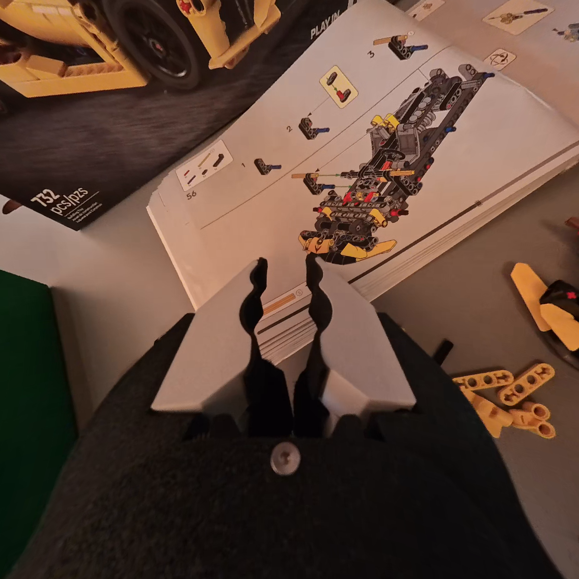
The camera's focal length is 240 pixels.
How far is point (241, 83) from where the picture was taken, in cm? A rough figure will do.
21
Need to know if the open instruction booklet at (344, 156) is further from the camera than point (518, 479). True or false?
True
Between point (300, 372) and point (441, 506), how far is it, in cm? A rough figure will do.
12
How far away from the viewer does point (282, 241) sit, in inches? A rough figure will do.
7
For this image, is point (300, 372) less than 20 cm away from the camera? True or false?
True
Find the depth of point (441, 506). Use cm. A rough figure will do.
4
